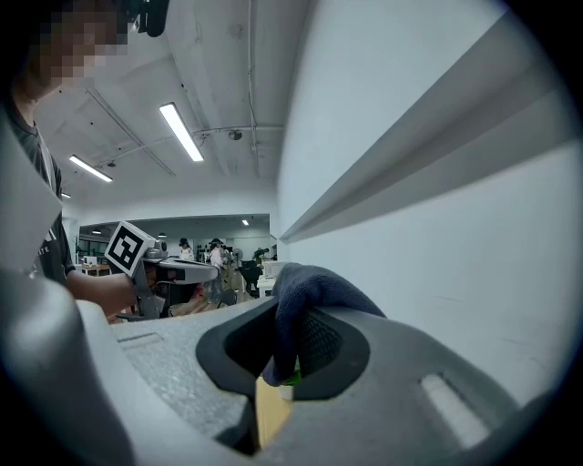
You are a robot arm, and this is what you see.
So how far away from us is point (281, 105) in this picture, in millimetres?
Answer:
1467 millimetres.
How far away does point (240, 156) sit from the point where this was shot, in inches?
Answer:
104.7 inches.
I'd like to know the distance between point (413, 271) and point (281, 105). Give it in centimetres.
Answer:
219.6 centimetres.
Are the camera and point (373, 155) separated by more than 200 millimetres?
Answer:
Yes.
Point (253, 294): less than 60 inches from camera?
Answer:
No.
